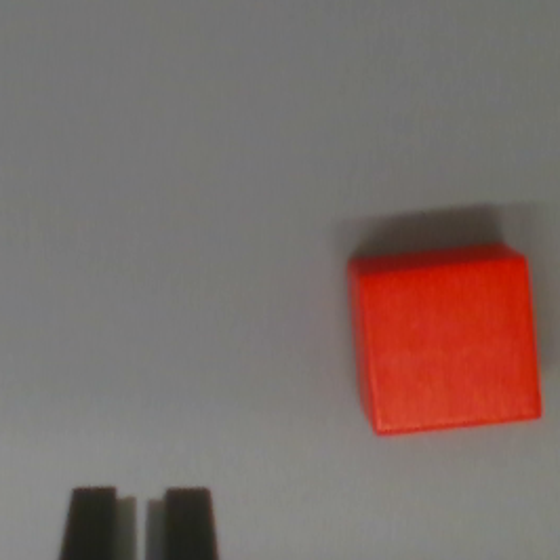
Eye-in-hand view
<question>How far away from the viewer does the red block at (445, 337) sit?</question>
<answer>34.0 centimetres</answer>
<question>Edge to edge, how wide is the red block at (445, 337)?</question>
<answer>4.8 centimetres</answer>
